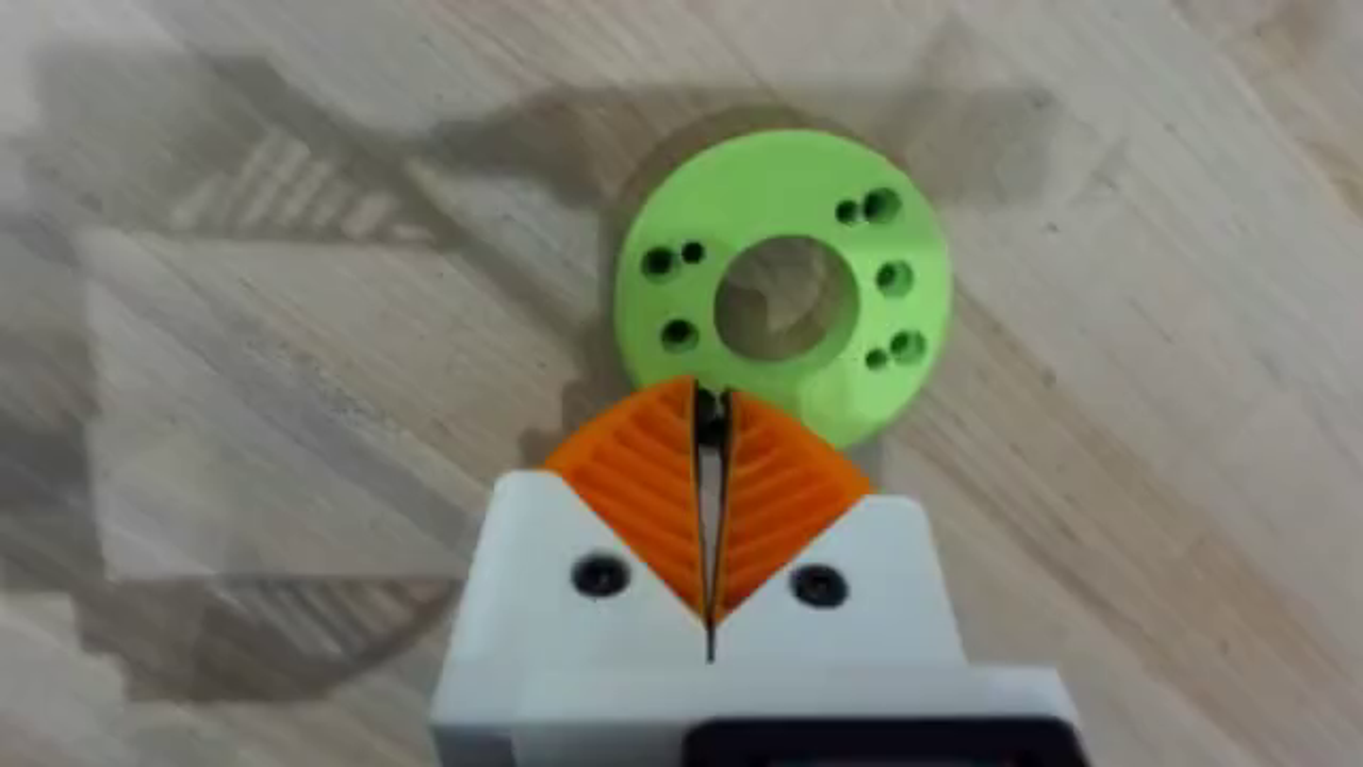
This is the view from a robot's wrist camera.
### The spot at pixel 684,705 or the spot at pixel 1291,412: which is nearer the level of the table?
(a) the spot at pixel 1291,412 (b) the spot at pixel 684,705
a

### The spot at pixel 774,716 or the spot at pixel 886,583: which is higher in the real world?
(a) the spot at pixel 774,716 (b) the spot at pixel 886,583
a

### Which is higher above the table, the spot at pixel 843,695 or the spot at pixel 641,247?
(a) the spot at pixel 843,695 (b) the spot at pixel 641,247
a

